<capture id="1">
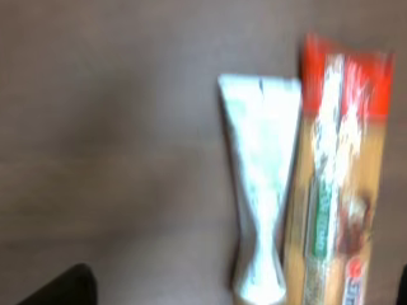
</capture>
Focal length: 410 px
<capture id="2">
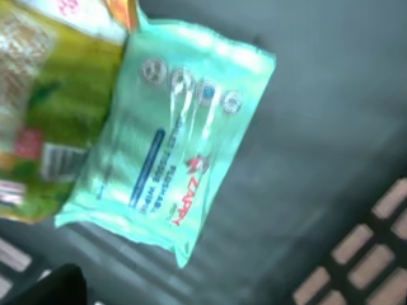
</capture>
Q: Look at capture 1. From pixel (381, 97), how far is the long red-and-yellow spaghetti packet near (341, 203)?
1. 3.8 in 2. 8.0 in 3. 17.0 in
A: 1
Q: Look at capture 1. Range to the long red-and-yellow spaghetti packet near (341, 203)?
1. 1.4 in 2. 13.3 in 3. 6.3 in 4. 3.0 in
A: 2
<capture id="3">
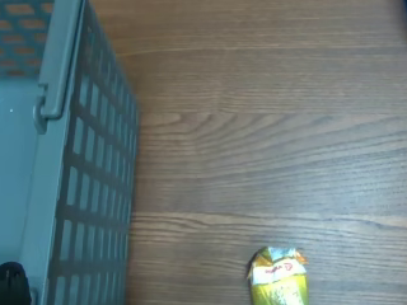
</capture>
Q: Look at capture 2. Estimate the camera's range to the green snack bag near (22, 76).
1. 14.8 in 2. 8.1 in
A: 2
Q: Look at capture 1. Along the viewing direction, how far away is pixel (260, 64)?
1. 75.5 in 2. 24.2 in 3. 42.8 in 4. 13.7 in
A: 4
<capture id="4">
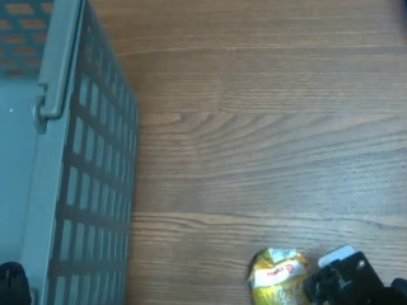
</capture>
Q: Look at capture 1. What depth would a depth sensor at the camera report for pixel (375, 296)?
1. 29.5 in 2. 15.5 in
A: 2
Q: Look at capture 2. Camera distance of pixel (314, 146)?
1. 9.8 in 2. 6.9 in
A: 1
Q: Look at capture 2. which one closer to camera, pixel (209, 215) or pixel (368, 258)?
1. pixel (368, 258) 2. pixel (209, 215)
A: 1
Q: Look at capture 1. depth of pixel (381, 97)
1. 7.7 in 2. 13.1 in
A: 2
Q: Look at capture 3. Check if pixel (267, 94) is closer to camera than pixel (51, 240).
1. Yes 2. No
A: 2
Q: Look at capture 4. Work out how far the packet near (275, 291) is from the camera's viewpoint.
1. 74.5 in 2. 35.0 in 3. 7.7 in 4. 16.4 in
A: 4
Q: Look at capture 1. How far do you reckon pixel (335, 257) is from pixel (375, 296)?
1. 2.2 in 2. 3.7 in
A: 2
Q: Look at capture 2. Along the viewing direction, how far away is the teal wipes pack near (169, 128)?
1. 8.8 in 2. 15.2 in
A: 1
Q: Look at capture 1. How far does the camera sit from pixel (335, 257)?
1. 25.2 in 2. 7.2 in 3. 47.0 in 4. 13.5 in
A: 4
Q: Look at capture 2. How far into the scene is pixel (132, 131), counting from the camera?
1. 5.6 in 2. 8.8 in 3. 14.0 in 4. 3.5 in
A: 2
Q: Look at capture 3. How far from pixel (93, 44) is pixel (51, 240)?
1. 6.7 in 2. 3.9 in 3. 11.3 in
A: 1
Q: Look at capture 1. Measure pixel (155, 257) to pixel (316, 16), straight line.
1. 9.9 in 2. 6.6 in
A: 1
